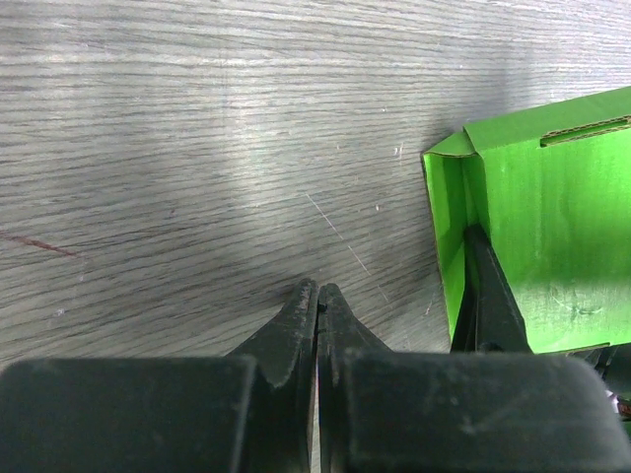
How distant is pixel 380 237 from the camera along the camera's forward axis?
0.17 metres

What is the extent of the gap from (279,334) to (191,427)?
0.06 meters

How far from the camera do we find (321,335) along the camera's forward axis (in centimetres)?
9.5

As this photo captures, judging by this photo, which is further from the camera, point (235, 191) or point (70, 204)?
point (235, 191)

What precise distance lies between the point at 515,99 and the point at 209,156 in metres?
0.16

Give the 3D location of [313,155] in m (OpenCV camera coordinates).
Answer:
(-0.001, -0.026, 0.135)

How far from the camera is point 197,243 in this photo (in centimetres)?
11.9

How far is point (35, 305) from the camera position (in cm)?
9.8

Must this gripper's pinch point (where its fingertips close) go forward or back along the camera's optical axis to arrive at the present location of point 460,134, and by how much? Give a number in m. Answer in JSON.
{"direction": "forward", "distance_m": 0.026}

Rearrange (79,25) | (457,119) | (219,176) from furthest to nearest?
(457,119), (219,176), (79,25)

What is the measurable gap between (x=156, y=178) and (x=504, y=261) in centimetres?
14.5

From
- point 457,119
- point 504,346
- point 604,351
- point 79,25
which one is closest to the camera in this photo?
point 79,25

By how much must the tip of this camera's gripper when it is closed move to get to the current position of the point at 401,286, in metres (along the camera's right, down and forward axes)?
(0.038, 0.003, 0.037)

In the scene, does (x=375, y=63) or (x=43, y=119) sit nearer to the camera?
(x=43, y=119)

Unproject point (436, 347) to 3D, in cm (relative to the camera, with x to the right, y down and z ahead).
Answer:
(6.3, 5.8, 22.1)

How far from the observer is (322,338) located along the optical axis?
92 millimetres

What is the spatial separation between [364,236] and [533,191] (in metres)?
0.07

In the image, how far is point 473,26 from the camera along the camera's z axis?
0.17m

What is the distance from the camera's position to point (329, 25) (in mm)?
126

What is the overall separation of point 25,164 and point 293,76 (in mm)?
71

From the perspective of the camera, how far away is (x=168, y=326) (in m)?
0.12

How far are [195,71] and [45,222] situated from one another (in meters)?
0.05

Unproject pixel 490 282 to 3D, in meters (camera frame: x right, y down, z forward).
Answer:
(0.068, 0.018, 0.163)

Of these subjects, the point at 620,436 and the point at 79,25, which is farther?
the point at 79,25

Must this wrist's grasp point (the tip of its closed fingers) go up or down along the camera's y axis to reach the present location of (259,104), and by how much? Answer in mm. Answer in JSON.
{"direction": "up", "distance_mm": 56}

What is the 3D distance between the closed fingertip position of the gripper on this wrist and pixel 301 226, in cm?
2.4

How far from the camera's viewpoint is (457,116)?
0.18 meters
